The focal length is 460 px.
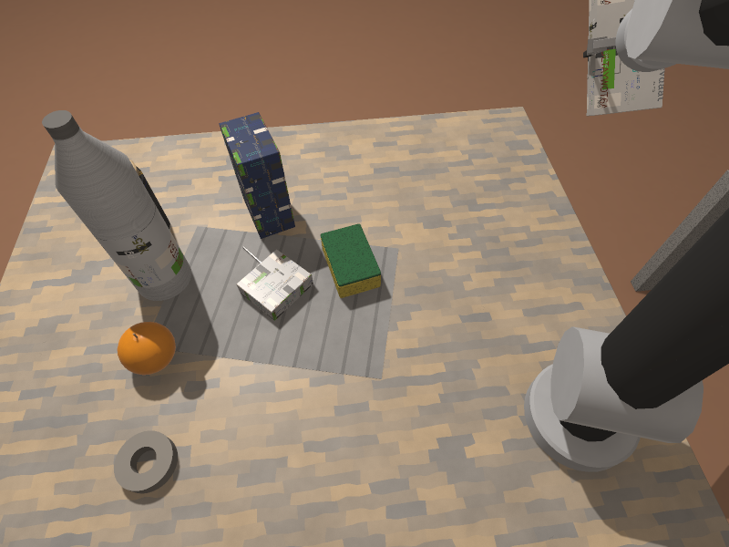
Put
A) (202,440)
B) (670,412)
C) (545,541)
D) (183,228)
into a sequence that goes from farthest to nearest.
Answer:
(183,228)
(202,440)
(545,541)
(670,412)

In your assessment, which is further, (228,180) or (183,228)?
(228,180)

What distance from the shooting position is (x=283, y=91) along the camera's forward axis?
2.326m

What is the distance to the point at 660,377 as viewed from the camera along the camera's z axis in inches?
16.07

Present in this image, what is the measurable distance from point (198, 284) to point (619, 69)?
72.1 centimetres

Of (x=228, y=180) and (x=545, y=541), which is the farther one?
(x=228, y=180)

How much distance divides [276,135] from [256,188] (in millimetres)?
291

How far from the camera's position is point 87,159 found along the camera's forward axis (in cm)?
51.8

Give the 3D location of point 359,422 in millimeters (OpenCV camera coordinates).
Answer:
(-7, 201, 618)

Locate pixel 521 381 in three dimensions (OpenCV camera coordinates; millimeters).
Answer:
(222, 153, 648)

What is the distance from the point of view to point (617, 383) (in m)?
0.453

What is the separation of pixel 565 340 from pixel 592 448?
145mm

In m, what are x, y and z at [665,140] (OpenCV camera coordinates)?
(1.376, -0.606, 2.093)

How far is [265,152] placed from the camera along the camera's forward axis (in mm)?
666

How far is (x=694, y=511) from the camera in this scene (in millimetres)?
555

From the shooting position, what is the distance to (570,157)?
6.688ft

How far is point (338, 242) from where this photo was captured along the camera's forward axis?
738 mm

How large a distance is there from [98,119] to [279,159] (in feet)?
6.587

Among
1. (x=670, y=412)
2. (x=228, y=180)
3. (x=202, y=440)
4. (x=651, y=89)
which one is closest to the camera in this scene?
(x=670, y=412)

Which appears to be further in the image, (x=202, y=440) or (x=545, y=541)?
(x=202, y=440)

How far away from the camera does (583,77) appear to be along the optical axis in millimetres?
2371

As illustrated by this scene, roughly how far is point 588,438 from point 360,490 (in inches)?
11.31

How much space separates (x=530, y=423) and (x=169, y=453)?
0.465 m
